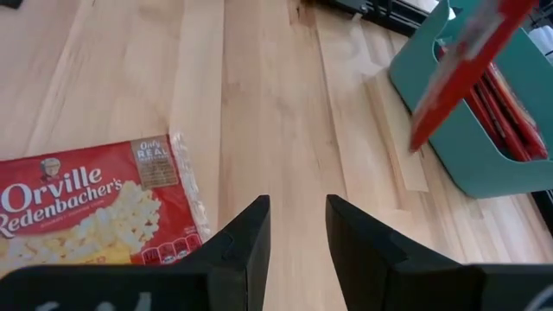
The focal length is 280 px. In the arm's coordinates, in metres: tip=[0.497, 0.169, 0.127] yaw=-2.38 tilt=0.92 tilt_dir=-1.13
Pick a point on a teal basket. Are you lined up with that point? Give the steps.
Teal basket: at (488, 175)
Going straight down, the gripper lands at: (221, 258)
Gap right in the picture ≈ 0.311 m
Gap up in the picture ≈ 0.107 m
Picture right, in the arm's axes = (cos(yaw), sin(yaw)) = (cos(-2.38), sin(-2.38)) = (-0.724, -0.690)
Picture up, in the arm's axes = (-sin(yaw), cos(yaw)) = (0.690, -0.724)
Move = gap right * picture right + gap up * picture up = 0.311 * (-0.724, -0.690) + 0.107 * (0.690, -0.724) = (-0.151, -0.292) m
Goal = tip + move = (0.497, 0.169) + (-0.151, -0.292) = (0.346, -0.123) m
Distance to move = sqrt((-0.151)^2 + (-0.292)^2) = 0.329 m
Lined up (within 0.02 m)? 0.329 >= 0.02, so no
